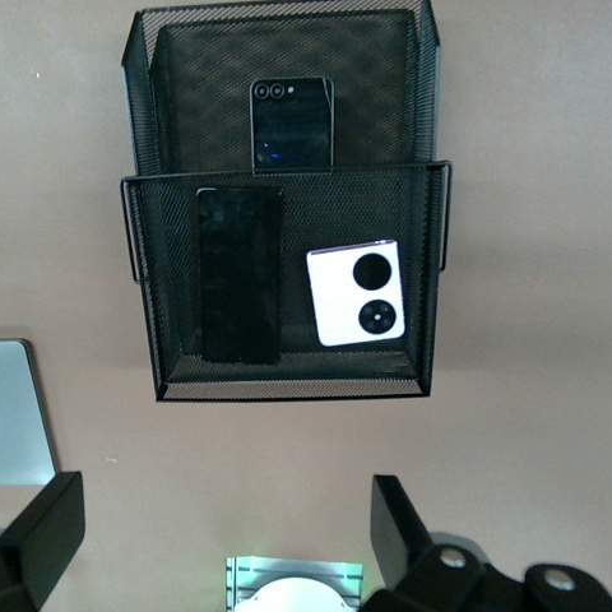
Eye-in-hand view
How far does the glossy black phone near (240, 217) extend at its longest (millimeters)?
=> 158 mm
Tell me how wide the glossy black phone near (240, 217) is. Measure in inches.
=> 3 in
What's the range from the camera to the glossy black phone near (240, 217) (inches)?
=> 16 in
